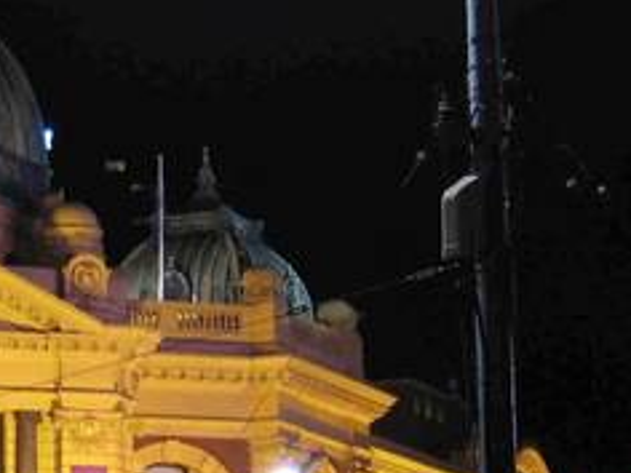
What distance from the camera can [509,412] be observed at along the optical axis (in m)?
26.1

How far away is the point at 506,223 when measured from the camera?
2638 cm

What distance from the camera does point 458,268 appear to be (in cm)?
2671

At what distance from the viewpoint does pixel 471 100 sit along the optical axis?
2627 cm

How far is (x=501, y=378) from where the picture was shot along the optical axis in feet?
85.2

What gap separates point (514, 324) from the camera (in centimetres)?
2640

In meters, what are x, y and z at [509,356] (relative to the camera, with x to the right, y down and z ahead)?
(1.64, 1.02, 26.06)

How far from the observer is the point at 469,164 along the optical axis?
26.7 m

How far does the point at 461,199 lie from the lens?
26.5 meters

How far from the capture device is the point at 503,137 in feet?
87.0
